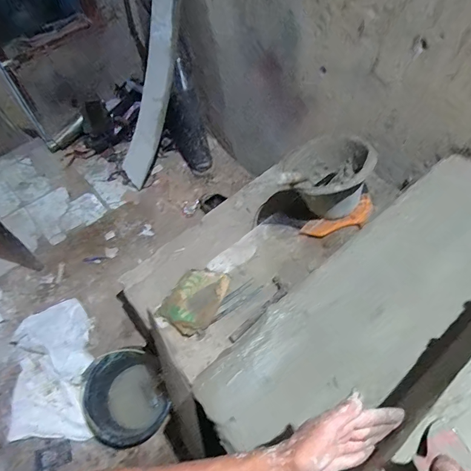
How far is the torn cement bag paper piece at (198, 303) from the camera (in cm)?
102.3
